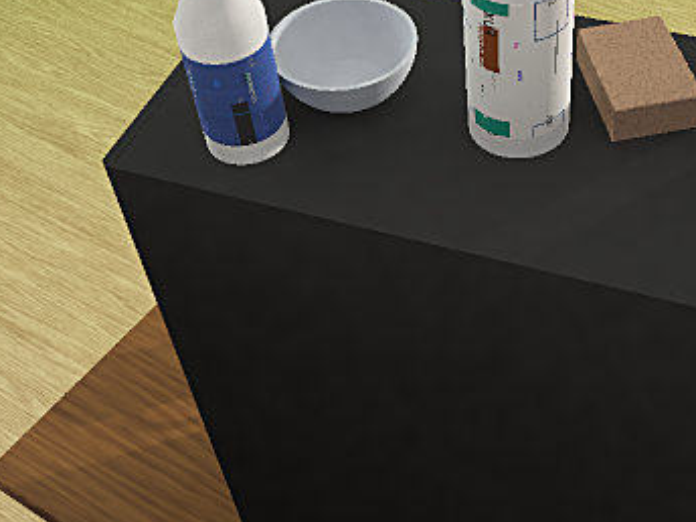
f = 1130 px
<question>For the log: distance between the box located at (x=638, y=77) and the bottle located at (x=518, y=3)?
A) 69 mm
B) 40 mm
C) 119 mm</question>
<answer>C</answer>
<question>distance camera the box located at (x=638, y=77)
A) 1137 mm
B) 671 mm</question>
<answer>B</answer>
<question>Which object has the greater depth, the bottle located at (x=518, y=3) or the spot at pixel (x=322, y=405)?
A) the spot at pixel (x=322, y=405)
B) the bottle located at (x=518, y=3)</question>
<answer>A</answer>
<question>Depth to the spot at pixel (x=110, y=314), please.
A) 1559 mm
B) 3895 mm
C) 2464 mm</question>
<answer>C</answer>
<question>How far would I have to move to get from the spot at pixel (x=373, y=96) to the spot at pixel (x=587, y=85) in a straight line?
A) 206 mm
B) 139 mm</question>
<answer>B</answer>
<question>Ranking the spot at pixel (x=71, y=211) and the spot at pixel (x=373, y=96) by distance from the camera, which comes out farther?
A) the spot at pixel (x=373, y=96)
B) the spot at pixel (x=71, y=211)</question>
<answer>B</answer>
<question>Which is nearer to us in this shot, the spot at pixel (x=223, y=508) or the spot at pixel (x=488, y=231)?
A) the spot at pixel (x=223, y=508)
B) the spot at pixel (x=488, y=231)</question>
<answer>B</answer>
